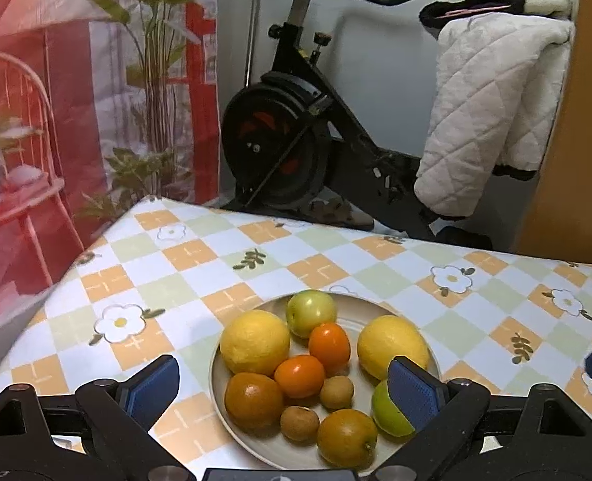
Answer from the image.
Which sits closer to the camera, the spot at pixel (x=286, y=216) or the spot at pixel (x=36, y=20), in this frame? spot at pixel (x=36, y=20)
How far is the spot at pixel (x=36, y=20) located from the spot at pixel (x=286, y=216)? Measure in centimetres. No need to be exact. 106
Range to the spot at pixel (x=563, y=107)? Measure in centimetres. No need to be exact. 53
distance the spot at pixel (x=214, y=16) and the spot at pixel (x=305, y=10)
Measure in centimetres. No need to be exact. 30
Am I right that the spot at pixel (x=263, y=166) is closer to the camera than the spot at pixel (x=214, y=16), or not? Yes or no? No.
